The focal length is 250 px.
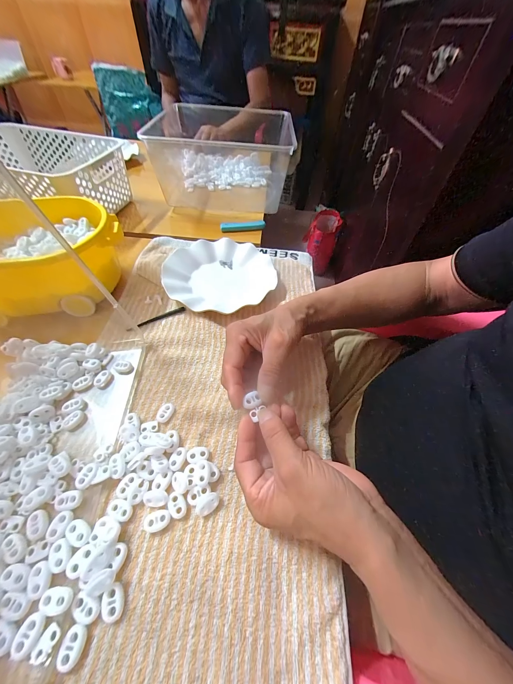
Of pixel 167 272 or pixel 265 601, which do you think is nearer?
pixel 265 601

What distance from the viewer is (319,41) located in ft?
3.841

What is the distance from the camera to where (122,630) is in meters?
0.186

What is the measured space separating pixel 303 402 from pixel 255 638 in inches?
7.77

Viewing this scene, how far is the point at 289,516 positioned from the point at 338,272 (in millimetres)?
1237

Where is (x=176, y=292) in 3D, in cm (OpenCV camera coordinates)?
(-12.4, -7.6, 38.3)

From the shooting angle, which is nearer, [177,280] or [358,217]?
[177,280]

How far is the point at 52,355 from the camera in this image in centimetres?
29.8

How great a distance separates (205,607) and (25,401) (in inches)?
10.52

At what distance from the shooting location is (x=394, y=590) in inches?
6.07

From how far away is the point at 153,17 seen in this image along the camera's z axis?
2.776ft

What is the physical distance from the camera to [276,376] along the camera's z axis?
248mm

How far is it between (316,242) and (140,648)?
1.232m

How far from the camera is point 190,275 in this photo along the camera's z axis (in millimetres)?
429

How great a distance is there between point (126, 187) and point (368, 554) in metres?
0.726

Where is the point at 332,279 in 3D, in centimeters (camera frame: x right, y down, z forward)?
(38.9, -32.1, 126.9)

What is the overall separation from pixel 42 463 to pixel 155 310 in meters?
0.227

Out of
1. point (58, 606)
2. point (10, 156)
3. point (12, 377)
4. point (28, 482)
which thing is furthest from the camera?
point (10, 156)

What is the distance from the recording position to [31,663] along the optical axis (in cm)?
16.7

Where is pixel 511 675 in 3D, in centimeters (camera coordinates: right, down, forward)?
(15.3, 20.0, 14.8)

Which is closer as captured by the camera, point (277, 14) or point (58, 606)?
point (58, 606)

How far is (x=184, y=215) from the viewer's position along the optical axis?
0.567m

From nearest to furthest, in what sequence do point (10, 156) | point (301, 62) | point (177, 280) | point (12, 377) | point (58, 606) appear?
1. point (58, 606)
2. point (12, 377)
3. point (177, 280)
4. point (10, 156)
5. point (301, 62)
